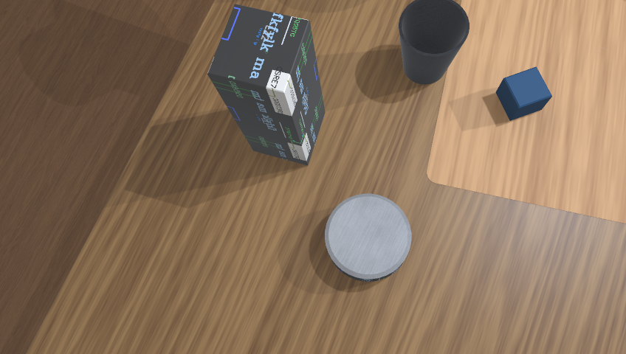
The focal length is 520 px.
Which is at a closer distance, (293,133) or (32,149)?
(293,133)

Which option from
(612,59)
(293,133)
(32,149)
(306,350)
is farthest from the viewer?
(32,149)

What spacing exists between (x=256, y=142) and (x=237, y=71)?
0.489ft

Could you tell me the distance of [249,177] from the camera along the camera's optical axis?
0.57 m

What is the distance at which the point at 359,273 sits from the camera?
0.50m

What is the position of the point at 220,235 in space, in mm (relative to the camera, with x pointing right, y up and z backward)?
(-99, -63, -559)

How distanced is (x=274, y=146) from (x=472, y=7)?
0.29 meters

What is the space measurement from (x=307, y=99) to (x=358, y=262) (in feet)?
0.54

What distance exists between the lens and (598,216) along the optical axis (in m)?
0.53

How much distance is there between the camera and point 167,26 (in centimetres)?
159.1

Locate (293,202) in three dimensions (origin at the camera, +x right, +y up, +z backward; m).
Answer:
(-0.021, -0.027, -0.562)

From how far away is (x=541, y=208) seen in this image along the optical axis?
1.760 feet

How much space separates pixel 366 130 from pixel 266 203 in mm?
136

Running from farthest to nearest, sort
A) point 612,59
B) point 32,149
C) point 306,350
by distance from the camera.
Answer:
1. point 32,149
2. point 612,59
3. point 306,350

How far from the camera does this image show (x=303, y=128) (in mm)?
500

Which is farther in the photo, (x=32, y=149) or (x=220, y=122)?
(x=32, y=149)

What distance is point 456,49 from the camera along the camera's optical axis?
508 mm

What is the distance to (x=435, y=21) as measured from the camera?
55.6 cm

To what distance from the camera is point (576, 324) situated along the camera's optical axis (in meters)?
0.50

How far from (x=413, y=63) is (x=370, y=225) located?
174 millimetres

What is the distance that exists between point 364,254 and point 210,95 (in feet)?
0.85

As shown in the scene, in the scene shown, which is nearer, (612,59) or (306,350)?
(306,350)

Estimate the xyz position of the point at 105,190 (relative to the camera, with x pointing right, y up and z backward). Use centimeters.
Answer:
(-57.7, -3.8, -145.6)
